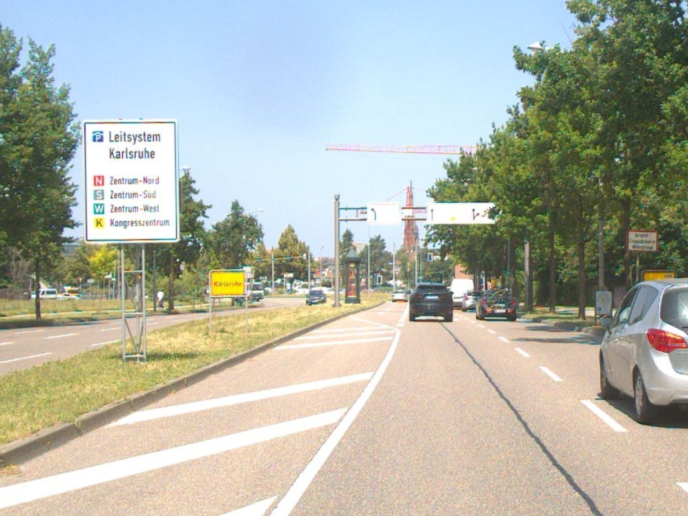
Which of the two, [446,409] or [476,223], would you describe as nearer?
[446,409]

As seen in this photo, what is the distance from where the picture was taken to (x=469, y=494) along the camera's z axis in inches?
300

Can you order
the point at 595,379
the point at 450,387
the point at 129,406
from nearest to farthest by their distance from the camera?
1. the point at 129,406
2. the point at 450,387
3. the point at 595,379

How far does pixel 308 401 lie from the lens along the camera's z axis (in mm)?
13740

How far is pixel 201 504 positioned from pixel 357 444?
9.18ft

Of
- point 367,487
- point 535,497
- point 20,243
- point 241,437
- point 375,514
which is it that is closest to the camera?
point 375,514

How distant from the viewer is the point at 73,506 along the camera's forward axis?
7.49 meters

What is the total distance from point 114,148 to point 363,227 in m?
51.7

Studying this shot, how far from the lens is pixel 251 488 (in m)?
8.10

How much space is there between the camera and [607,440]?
10.3 meters

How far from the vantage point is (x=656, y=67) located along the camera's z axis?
23.3 meters

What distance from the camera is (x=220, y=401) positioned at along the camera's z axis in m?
13.8

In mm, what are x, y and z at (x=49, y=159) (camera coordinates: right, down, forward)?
(-12559, -4012, 48237)

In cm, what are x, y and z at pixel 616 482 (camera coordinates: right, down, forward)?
(208, 164, 809)

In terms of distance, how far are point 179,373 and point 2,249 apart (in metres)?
34.4

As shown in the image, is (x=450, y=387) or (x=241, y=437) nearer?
(x=241, y=437)

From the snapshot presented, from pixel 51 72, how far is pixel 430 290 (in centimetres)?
1933

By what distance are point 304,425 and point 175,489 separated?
3.56m

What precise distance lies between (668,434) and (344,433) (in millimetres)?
3297

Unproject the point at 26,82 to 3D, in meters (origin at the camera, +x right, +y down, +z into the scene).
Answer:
(-13.23, -6.99, 47.28)

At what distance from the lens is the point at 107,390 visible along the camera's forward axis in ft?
43.3

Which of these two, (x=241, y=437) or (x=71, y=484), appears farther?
(x=241, y=437)

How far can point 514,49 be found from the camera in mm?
26830
